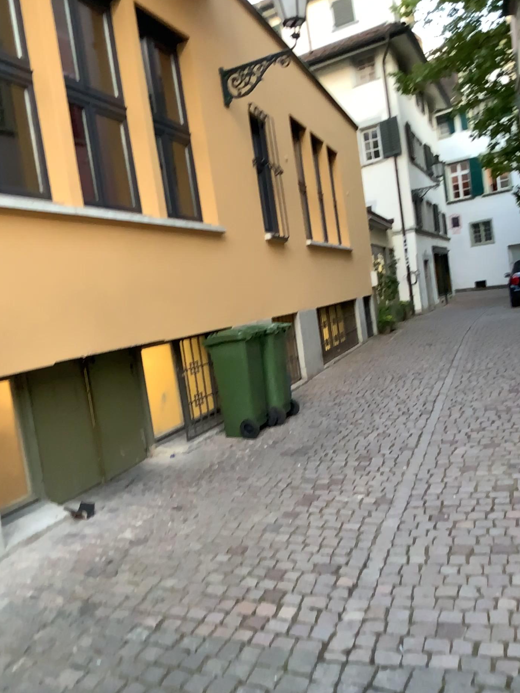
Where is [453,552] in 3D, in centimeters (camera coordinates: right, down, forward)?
(92, 98, 286)

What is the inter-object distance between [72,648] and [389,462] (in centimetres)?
258

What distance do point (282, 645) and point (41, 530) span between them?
6.59ft

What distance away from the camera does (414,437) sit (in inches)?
191

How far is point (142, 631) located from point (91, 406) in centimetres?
249

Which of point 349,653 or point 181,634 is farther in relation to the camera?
point 181,634

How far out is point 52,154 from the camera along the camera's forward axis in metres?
4.37

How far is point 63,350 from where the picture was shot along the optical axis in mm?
4081

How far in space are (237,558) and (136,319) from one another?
2390mm

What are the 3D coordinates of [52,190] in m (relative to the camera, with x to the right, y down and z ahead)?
(-1.52, -1.14, 4.35)

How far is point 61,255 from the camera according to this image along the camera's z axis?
4.13 meters

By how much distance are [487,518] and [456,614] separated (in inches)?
35.9

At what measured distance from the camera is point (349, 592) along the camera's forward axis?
265 cm

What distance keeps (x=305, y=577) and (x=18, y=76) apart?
3.80 m

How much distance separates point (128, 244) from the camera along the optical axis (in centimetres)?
486

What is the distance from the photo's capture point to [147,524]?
3675 millimetres

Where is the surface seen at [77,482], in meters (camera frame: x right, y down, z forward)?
(-1.38, 1.03, 4.52)

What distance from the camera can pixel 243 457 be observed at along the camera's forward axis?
16.0ft

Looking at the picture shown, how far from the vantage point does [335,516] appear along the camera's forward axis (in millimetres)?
3506
